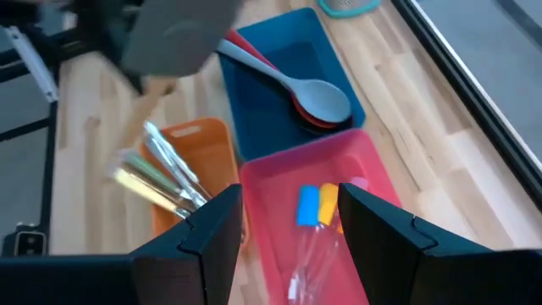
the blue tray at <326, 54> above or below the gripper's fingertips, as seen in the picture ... Above.
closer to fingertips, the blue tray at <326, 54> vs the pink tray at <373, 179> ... The pink tray.
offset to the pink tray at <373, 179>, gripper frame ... 13.9 cm right, then 12.4 cm down, then 26.3 cm forward.
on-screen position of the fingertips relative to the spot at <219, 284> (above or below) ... Above.
